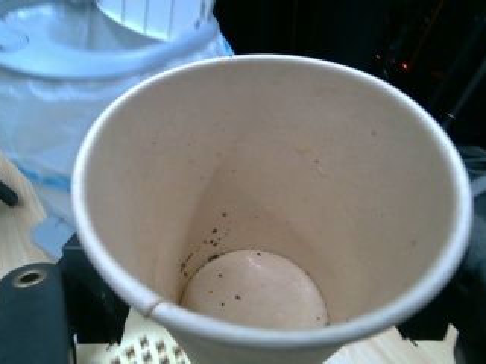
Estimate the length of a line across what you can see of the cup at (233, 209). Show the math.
Physical size ≈ 7.2 cm
Edges: (75, 209), (471, 209)
Size in pixels = 471 − 75 = 396 px
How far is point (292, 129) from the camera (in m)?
0.106
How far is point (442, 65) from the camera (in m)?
1.696
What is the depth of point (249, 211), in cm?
14.6
